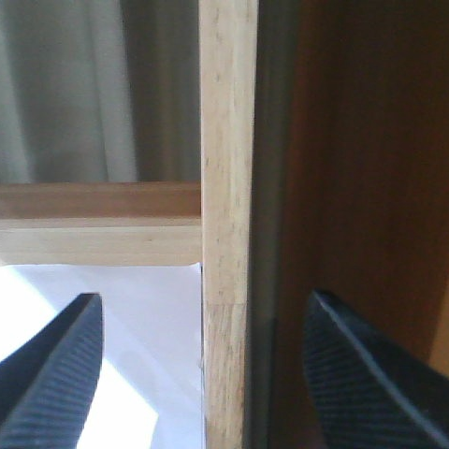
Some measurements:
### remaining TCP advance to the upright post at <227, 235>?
1.5 cm

